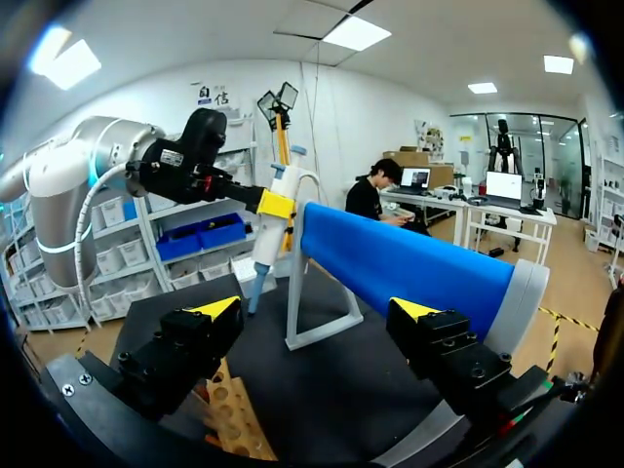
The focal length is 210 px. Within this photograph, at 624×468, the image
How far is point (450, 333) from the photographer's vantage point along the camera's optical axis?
58mm

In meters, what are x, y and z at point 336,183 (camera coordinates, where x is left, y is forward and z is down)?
(-0.288, 2.813, -0.610)

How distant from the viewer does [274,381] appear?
27.2cm

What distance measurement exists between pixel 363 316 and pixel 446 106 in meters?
6.033

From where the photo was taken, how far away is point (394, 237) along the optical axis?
142 mm

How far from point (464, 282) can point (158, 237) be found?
7.401ft

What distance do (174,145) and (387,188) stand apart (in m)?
2.110

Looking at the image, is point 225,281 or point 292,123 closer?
point 225,281

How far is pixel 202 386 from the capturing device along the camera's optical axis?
242 millimetres

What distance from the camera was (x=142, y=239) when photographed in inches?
55.59

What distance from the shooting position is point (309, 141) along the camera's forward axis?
2.493 meters

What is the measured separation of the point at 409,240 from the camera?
0.129 m

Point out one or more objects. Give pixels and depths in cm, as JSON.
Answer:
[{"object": "pipette", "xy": [266, 256], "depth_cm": 24.2}]

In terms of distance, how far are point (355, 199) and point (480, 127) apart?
492.2 centimetres

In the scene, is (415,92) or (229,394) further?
(415,92)

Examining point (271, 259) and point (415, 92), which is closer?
point (271, 259)

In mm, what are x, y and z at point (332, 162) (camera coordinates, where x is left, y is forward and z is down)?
(-230, 2717, -893)

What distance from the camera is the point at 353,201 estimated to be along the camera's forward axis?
158.5 cm
